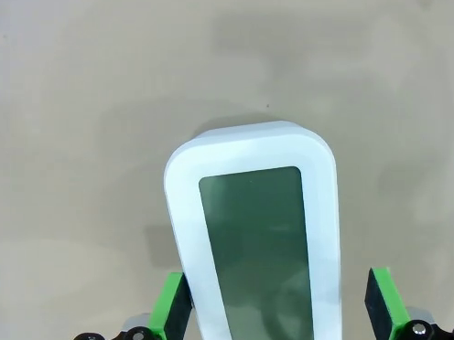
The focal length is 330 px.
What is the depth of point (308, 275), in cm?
14.3
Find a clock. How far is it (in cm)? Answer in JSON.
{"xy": [256, 250], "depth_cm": 13.8}
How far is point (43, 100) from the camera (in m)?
0.154
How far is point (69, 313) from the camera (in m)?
0.195
